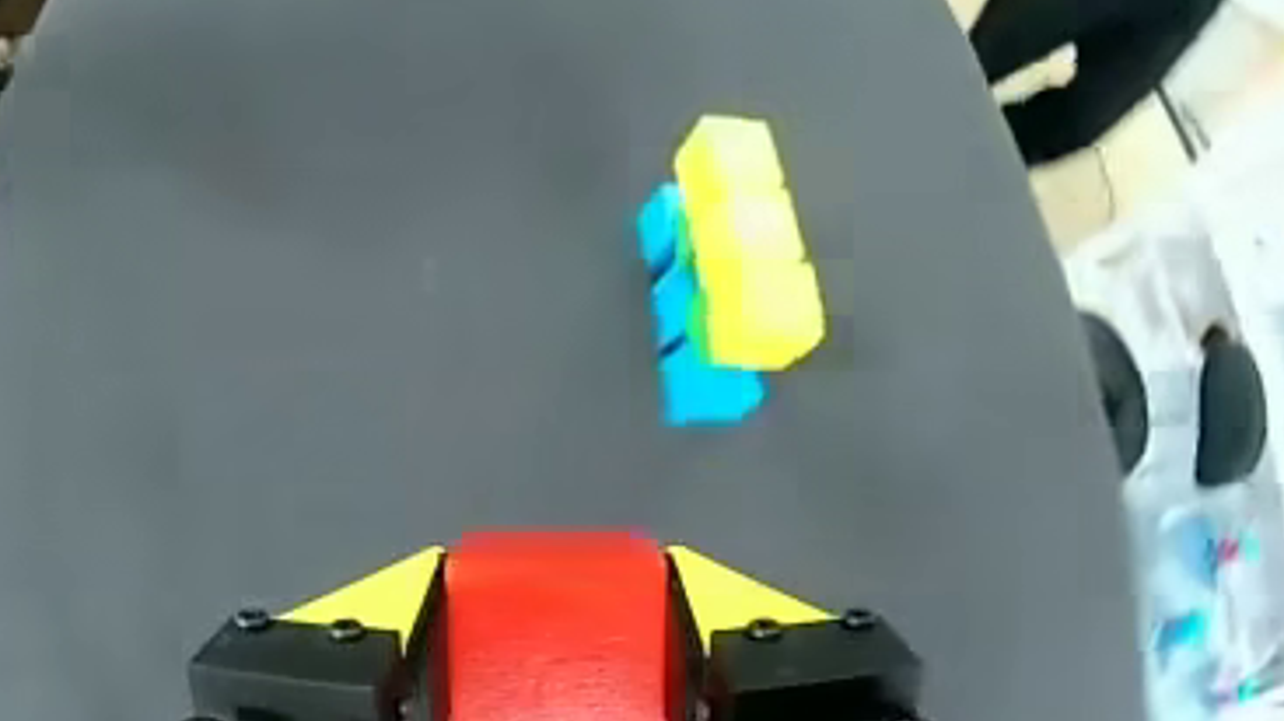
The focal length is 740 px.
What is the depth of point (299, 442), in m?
0.268
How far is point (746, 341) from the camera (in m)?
0.255
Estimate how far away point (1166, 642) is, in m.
0.783
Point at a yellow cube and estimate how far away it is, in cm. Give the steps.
Pixel: (757, 306)
Edge pixels: (704, 316), (823, 316)
Size in pixels = 823 − 704 = 119 px
Actual size ≈ 4.4 cm
Distance from the camera = focal length × actual size / size in pixels = 740 × 4.4 / 119 = 27.4 cm
